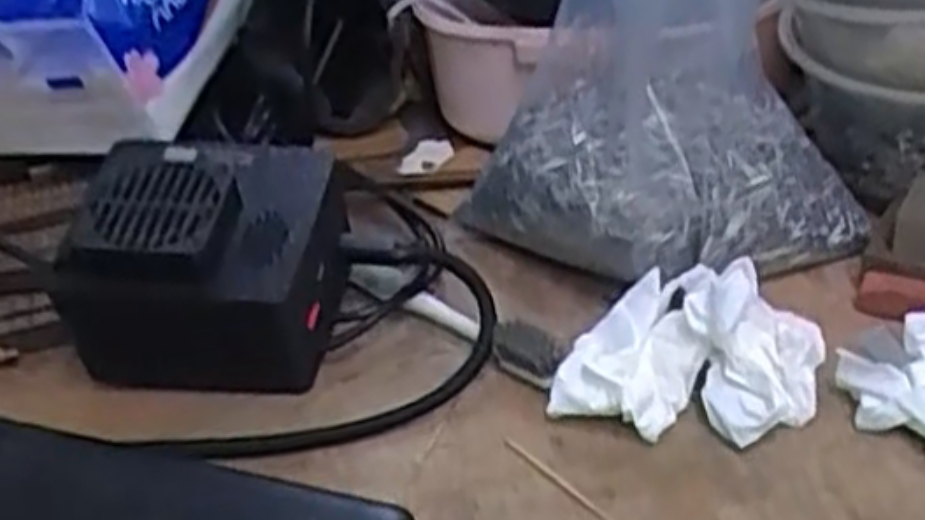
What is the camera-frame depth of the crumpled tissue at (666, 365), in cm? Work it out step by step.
Edge pixels: (562, 361), (825, 359)
Actual size across the view ≈ 7.9 cm
Size in pixels = √((825 − 562)² + (361 − 359)²) = 263 px
Focal length ≈ 1190 px
Distance from the camera = focal length × actual size / size in pixels = 1190 × 7.9 / 263 = 35.7 cm
